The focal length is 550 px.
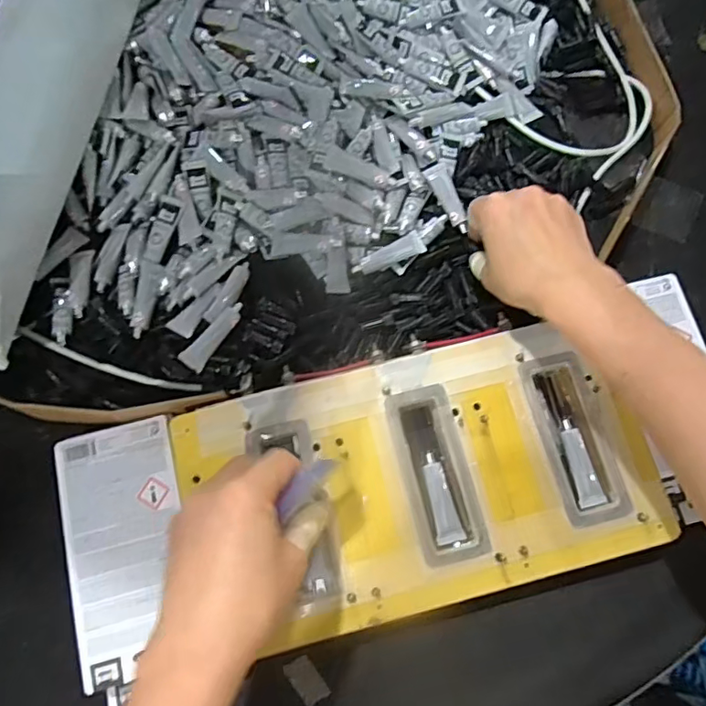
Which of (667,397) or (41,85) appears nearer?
(667,397)

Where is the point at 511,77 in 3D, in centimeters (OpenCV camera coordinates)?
(13.7, -23.9, 47.7)

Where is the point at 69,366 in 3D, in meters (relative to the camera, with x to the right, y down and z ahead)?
(-0.212, 0.010, 0.413)

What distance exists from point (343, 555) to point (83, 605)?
6.69 inches

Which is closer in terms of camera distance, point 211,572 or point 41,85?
point 211,572

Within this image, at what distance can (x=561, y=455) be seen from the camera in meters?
0.375

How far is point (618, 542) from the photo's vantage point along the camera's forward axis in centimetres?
36.0

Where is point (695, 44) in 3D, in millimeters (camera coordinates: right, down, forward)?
(311, -281, 501)

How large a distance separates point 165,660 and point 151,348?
231mm

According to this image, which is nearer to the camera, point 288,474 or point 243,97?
point 288,474

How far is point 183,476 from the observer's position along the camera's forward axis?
369 mm

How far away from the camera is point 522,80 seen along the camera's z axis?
47.7cm

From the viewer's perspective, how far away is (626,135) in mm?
477

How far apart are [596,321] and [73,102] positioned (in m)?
0.410

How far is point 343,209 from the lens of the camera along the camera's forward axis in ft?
1.433

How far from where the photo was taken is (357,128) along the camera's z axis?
453 mm

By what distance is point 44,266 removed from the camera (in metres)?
0.418

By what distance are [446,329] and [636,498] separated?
17.3 cm

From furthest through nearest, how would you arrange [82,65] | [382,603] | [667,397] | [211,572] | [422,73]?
[422,73] → [82,65] → [382,603] → [667,397] → [211,572]

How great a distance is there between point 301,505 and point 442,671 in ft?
0.593

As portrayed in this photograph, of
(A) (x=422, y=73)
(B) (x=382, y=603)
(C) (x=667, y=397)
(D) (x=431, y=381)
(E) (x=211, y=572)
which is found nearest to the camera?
(E) (x=211, y=572)

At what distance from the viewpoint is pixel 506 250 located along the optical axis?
0.354 metres

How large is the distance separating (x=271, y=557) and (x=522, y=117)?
0.406m
